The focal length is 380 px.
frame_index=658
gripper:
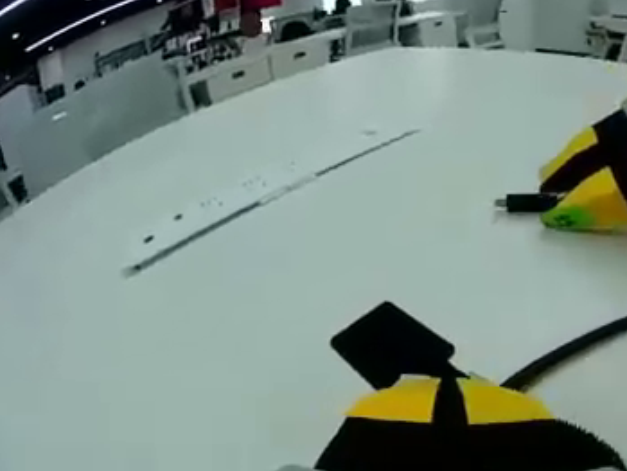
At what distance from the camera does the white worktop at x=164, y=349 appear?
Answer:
approx. 19.3 cm
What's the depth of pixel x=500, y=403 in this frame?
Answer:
approx. 8.2 cm
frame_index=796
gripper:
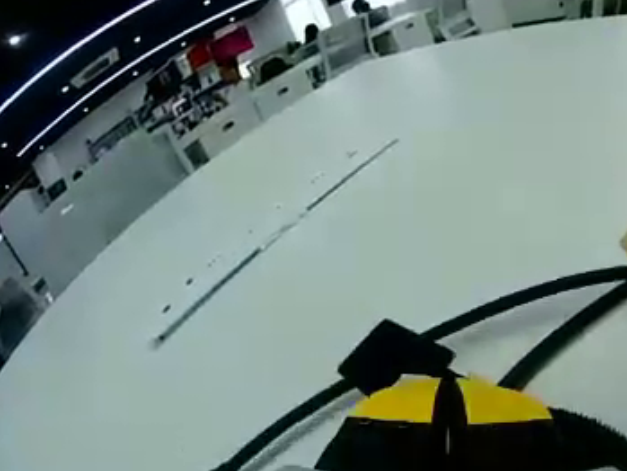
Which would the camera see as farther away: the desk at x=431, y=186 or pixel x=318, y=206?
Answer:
pixel x=318, y=206
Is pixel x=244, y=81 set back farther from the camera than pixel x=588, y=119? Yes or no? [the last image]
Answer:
yes
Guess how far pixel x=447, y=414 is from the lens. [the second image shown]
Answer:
approx. 9.6 cm
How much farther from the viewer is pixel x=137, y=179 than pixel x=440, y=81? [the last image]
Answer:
approx. 40.3 cm
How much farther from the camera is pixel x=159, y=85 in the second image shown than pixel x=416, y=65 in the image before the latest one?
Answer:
409.7 cm
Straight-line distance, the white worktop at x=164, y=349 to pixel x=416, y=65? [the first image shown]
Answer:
approx. 65.7 cm
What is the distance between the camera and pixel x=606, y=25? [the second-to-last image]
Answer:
approx. 137.4 cm
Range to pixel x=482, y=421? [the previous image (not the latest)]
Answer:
approx. 7.4 cm
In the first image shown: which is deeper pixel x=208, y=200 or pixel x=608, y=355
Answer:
pixel x=208, y=200
